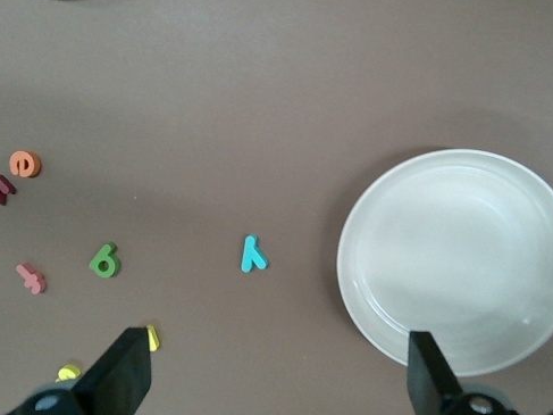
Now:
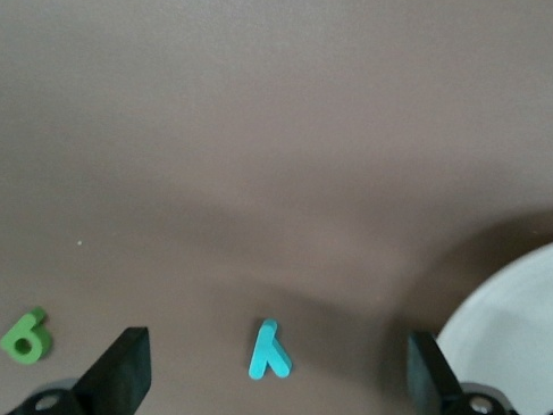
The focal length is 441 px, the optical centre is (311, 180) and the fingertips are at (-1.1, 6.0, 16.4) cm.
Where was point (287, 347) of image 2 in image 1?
[264, 250]
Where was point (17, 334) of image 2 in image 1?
[99, 258]
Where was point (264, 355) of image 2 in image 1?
[249, 256]
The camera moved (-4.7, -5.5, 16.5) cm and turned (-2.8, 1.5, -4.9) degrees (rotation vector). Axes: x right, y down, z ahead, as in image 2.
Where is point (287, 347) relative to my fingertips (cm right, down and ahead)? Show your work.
In image 1: (264, 250)
Lens distortion: small
With the camera's turn undone = (264, 250) rotated by (2.8, -1.5, 4.9) degrees = (248, 224)
Disparity in y = 224 - 347 = -123 px
Pixels from centre = 224 - 180 = 44 px
Depth = (focal length × move down - pixels from centre × move ahead) / disparity = (441 × (-5.5) - 44 × 16.5) / (-123) = (-2425.5 - 726) / (-123) = -3151.5 / (-123) = 25.6 cm
Right of the camera = (x - centre x) × depth / focal length = (287 - 311) × 25.6 / 441 = -1.4 cm
Down from the camera = (y - centre y) × depth / focal length = (347 - 180) × 25.6 / 441 = 9.7 cm
Offset = (right, down, depth) - fingertips = (-1.4, 9.7, 25.6) - (-1.1, 6.0, 16.4) = (-0.3, 3.7, 9.2) cm
Between the fingers? no
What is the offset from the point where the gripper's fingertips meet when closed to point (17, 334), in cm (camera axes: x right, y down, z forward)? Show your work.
In image 1: (99, 258)
Lens distortion: small
With the camera's turn undone = (99, 258) rotated by (2.8, -1.5, 4.9) degrees = (81, 218)
Disparity in y = 218 - 334 = -116 px
Pixels from centre = 218 - 180 = 38 px
Depth = (focal length × move down - pixels from centre × move ahead) / disparity = (441 × (-5.5) - 38 × 16.5) / (-116) = (-2425.5 - 627) / (-116) = -3052.5 / (-116) = 26.3 cm
Right of the camera ≈ -17.7 cm
Down from the camera ≈ 9.4 cm
Offset = (right, down, depth) - fingertips = (-17.7, 9.4, 26.3) - (-1.1, 6.0, 16.4) = (-16.6, 3.4, 9.9) cm
Between the fingers? no
